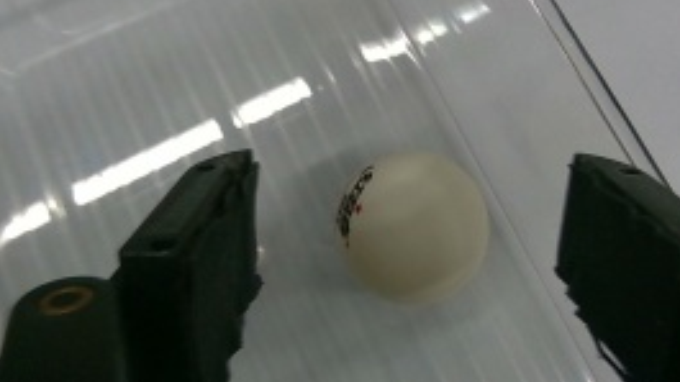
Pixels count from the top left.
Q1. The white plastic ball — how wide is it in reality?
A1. Around 4.2 cm

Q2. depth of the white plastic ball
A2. Around 15.3 cm

